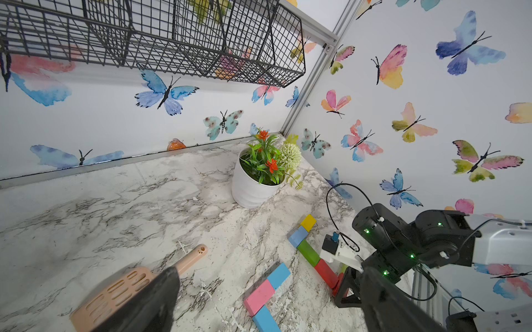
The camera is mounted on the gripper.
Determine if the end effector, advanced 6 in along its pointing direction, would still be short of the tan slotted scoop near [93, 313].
No.
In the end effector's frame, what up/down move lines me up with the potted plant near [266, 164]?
Move the gripper 89 mm down.
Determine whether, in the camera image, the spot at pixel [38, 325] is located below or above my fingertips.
In the camera image, the spot at pixel [38, 325] is below the fingertips.
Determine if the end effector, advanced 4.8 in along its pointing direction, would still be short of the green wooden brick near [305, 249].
Yes.
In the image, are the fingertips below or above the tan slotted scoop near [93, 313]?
In the image, the fingertips are above the tan slotted scoop near [93, 313].
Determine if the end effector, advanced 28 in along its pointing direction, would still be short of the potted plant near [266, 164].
No.
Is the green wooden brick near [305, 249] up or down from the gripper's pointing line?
It's down.
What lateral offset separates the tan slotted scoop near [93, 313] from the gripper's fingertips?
Roughly 238 mm to the left.
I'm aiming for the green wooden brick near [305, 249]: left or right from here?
Right, judging by the image.
